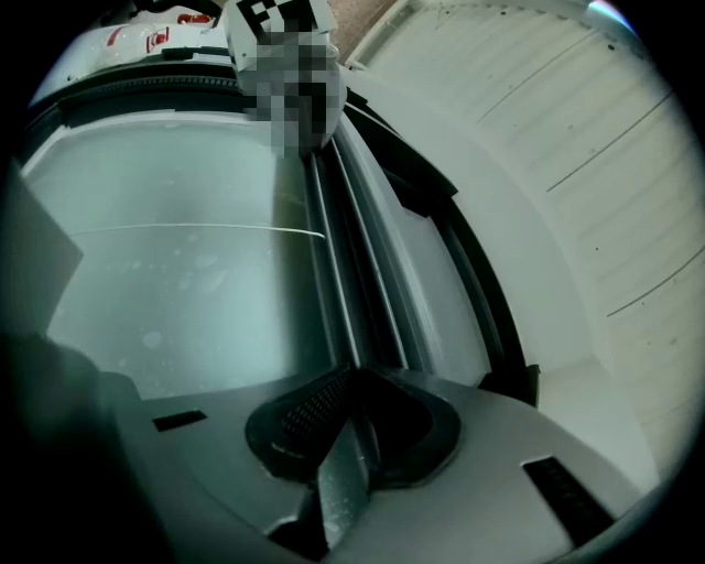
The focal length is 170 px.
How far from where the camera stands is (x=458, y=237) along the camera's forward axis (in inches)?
25.85

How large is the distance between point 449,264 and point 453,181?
1.512 ft

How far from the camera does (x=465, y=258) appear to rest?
2.049 feet

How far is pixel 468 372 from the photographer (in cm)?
43.0

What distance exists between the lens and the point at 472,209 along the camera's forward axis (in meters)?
0.636

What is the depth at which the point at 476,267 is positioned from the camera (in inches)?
23.57

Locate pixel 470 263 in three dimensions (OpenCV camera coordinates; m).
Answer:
(0.484, -0.081, 0.612)

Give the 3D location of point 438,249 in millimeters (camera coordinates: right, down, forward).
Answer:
(345, -138, 635)

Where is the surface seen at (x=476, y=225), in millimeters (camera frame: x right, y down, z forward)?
(542, -259, 626)

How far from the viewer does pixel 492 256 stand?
574mm

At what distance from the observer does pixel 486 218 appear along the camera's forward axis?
0.588 metres

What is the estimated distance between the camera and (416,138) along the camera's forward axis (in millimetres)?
846

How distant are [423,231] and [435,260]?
5.48 inches

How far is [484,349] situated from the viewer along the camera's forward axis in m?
0.518

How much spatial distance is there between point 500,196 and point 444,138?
0.506m

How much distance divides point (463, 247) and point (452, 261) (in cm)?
8.3
